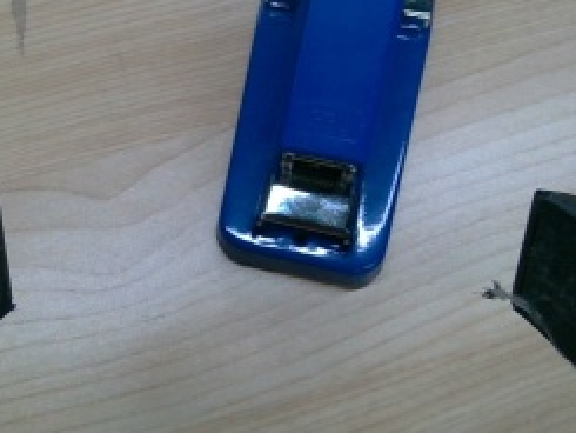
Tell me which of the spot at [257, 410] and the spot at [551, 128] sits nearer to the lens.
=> The nearer one is the spot at [257, 410].
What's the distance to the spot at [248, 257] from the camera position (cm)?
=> Estimated at 15.4 cm.
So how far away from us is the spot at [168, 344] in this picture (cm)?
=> About 14.9 cm.
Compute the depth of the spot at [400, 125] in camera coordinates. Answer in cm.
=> Close to 16.3 cm.
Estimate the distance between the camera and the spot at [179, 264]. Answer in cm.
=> Maybe 15.6 cm.
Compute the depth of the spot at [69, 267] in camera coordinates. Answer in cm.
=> I'd say 15.4 cm.
